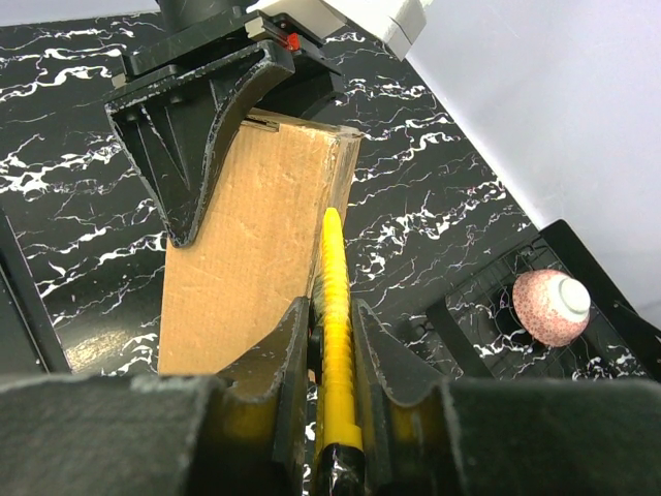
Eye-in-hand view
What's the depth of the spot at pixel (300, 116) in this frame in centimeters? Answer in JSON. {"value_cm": 24.7}
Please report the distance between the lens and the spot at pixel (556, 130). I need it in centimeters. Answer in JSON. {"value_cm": 63.4}
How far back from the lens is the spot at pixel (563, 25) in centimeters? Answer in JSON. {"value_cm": 56.7}
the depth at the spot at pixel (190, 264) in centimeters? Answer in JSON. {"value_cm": 23.9}
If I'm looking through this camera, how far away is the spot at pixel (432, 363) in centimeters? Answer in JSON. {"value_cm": 53.6}
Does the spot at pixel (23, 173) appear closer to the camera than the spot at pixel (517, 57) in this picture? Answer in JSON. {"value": true}
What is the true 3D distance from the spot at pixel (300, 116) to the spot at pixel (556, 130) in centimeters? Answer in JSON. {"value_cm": 54.8}
